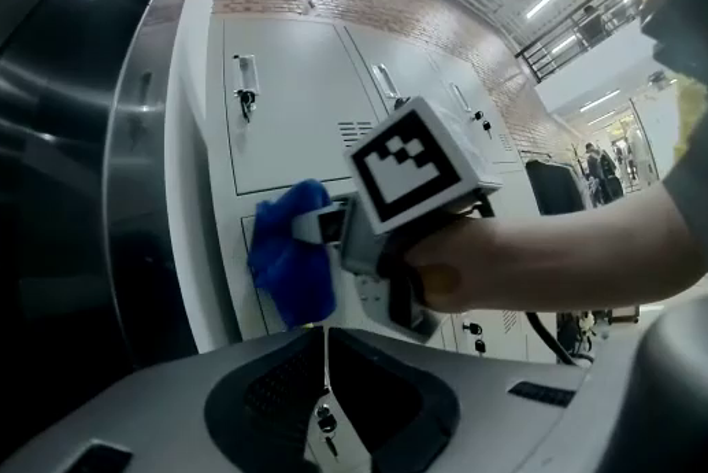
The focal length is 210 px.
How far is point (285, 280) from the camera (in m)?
0.220
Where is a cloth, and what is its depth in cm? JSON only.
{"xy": [292, 269], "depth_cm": 22.1}
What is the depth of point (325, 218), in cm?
18.4
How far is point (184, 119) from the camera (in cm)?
25.4
